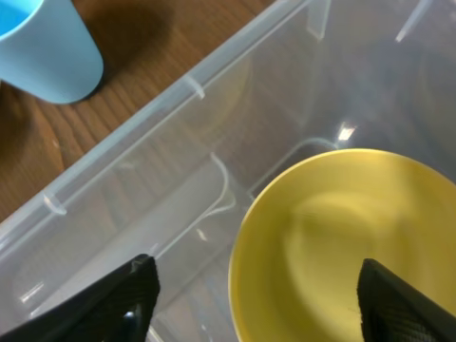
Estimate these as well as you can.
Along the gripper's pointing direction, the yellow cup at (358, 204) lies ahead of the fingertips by 0.074 metres.
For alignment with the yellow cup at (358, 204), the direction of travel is right.
